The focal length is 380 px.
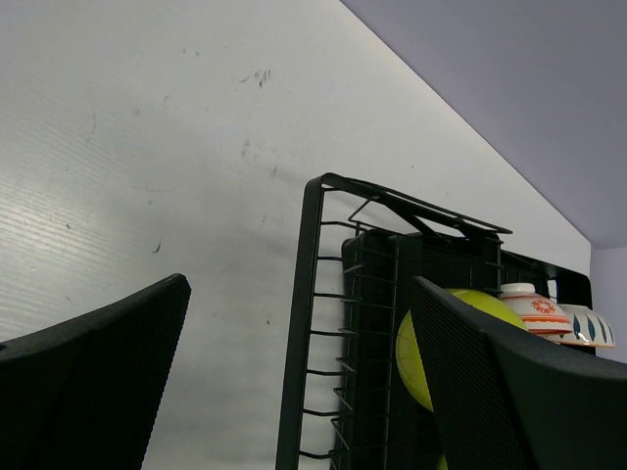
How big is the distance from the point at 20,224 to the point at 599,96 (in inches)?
26.45

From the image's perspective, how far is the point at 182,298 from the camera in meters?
0.143

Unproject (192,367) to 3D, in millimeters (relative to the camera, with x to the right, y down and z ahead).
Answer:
(-107, 117, 342)

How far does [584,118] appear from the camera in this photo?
0.553m

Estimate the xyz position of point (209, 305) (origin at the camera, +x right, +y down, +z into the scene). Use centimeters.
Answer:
(-9.6, 6.3, 35.6)

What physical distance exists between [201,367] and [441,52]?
1.614 feet

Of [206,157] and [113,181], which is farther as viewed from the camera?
[206,157]

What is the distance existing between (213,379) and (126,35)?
0.319 meters

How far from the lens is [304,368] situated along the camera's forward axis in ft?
0.737

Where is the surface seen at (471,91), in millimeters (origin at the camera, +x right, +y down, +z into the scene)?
(236, -216, 564)

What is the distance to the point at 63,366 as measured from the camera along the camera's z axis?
75mm

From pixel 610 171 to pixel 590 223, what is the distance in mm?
198

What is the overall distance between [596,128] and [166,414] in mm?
676

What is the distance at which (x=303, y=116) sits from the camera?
440 mm

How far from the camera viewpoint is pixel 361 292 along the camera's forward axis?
1.357 feet

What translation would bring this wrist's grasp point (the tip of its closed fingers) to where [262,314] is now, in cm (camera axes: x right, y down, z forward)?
(-4.4, 6.0, 23.6)

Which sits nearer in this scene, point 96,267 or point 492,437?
point 492,437

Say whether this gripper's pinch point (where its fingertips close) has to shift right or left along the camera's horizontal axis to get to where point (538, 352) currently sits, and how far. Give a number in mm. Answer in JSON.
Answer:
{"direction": "right", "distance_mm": 52}

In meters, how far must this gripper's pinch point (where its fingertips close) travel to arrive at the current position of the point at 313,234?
0.089

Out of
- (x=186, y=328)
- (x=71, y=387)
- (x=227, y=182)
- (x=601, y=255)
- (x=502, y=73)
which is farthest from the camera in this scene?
(x=601, y=255)

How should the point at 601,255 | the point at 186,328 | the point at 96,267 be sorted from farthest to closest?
the point at 601,255, the point at 186,328, the point at 96,267

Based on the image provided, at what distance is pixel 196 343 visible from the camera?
346 mm

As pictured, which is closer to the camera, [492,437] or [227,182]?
[492,437]

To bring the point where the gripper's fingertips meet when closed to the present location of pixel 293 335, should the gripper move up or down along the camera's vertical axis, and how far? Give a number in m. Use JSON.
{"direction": "down", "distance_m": 0.040}

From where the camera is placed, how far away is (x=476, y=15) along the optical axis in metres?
0.455

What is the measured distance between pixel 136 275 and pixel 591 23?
0.549 meters

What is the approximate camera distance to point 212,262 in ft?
1.187
